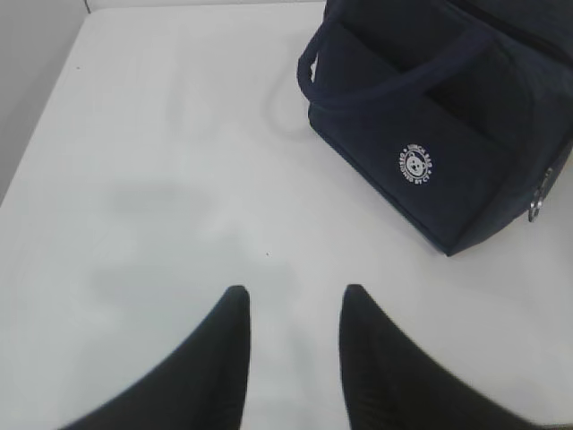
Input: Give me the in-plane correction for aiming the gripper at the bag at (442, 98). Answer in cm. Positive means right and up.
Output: [10.7, 3.1]
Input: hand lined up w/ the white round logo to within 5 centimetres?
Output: no
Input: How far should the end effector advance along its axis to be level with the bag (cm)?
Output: 22.3
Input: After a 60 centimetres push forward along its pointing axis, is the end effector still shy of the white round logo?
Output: no
